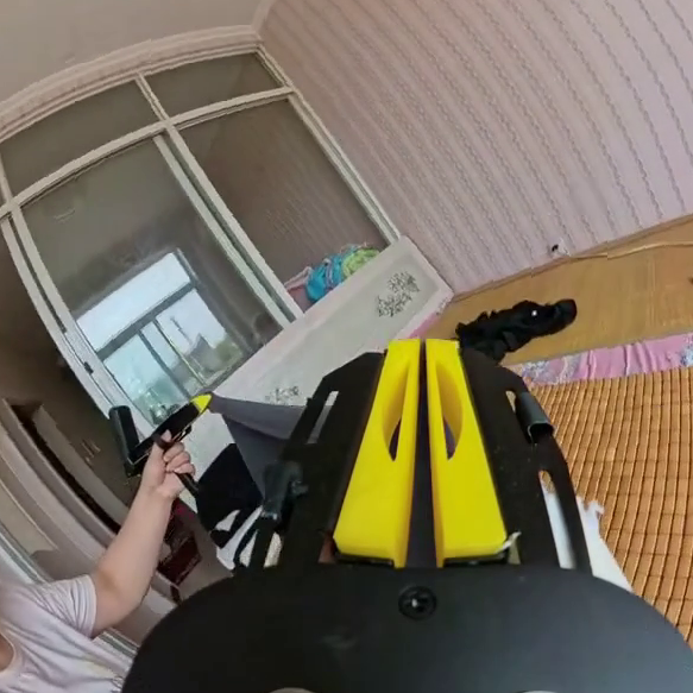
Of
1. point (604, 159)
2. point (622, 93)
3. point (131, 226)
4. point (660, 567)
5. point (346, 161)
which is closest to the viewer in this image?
point (660, 567)

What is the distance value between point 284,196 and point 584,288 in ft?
6.196

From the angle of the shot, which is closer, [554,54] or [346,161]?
[554,54]

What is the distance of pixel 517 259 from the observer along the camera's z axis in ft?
6.149

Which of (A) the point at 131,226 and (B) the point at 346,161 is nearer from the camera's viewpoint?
(A) the point at 131,226

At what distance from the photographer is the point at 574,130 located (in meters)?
1.168

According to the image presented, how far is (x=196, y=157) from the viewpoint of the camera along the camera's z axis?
5.978 feet

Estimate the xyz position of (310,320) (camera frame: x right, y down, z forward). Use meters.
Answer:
(-0.200, -0.143, 1.859)

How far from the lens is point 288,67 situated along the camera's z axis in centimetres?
198.4

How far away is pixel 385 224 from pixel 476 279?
76.8 cm

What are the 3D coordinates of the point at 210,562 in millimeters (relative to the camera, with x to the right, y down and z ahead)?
(-1452, 2130, 2879)

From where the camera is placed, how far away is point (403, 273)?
87.20 inches

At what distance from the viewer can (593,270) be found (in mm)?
1250

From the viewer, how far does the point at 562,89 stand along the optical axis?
107.9cm

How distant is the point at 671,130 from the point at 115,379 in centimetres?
287.8

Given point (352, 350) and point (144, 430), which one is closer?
point (144, 430)

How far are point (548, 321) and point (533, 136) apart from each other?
1027 mm

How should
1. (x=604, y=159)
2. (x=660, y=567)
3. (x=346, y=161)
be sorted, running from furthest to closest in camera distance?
1. (x=346, y=161)
2. (x=604, y=159)
3. (x=660, y=567)

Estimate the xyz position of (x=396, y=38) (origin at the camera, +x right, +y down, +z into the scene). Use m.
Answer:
(0.190, -1.779, 1.431)

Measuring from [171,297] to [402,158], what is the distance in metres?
1.641

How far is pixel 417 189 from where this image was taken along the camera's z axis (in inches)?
80.14

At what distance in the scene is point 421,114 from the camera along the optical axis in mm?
1679

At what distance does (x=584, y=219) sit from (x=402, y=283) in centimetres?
121.1
